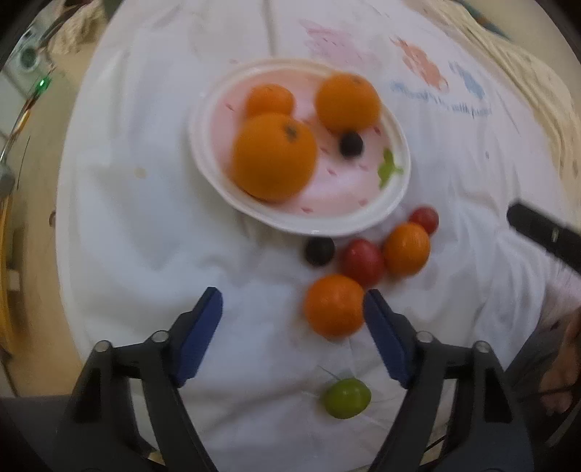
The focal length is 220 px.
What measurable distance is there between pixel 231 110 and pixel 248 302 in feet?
0.542

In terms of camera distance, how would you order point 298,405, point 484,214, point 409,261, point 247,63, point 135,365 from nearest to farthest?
1. point 135,365
2. point 298,405
3. point 409,261
4. point 247,63
5. point 484,214

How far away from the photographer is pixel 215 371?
0.123 meters

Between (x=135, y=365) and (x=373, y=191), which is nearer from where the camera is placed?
(x=135, y=365)

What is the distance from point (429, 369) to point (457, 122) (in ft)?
1.143

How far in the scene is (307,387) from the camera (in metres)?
0.130

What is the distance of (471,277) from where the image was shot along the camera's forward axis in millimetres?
169

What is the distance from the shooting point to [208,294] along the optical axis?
0.343ft

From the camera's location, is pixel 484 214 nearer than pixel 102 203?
No

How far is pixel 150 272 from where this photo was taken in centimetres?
13.2

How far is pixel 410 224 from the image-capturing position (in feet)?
0.531

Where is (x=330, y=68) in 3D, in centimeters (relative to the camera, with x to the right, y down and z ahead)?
(4.3, -18.4, 19.8)

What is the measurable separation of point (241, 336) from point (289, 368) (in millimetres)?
40

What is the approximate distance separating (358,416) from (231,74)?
12.64 inches

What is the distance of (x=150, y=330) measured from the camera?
0.402 ft

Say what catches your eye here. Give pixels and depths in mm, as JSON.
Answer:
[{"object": "oval pink-and-white plate", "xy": [214, 174], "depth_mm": 143}, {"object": "green grape", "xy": [346, 397], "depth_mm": 117}]

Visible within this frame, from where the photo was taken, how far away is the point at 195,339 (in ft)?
0.256

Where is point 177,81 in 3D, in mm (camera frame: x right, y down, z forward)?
(-122, -162, 175)
